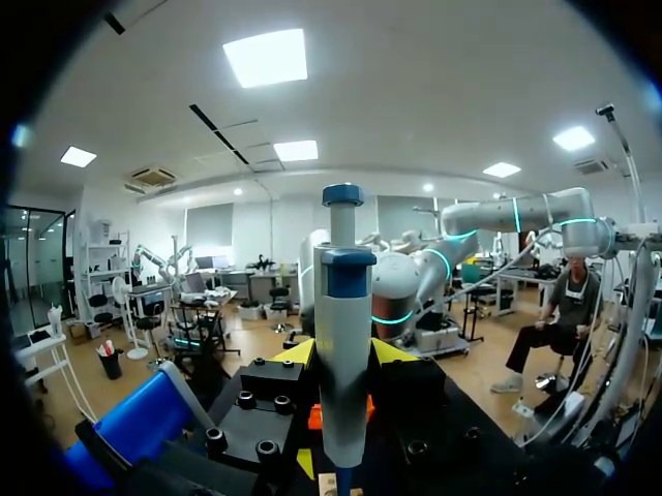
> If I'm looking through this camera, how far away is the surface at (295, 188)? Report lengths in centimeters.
451.4 centimeters.
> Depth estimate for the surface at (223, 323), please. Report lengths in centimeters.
Roughly 281.2 centimeters.
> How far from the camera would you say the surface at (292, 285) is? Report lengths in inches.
Its depth is about 159.0 inches.
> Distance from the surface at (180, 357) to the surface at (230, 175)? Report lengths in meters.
~3.414 meters
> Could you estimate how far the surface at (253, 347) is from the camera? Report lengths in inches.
The surface at (253, 347) sits about 94.7 inches away.
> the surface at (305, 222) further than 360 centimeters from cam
Yes
